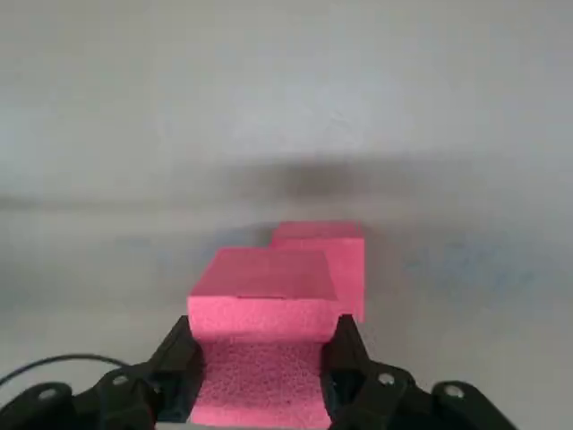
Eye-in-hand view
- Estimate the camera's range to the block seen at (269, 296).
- Somewhere near 11.7 cm.
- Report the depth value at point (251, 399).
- Close to 12.5 cm.
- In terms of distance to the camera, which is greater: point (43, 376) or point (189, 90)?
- That would be point (43, 376).
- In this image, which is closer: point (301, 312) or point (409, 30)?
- It's point (301, 312).
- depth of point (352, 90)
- The camera is 26.1 cm from point (352, 90).
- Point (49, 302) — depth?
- 31.4 cm, roughly.
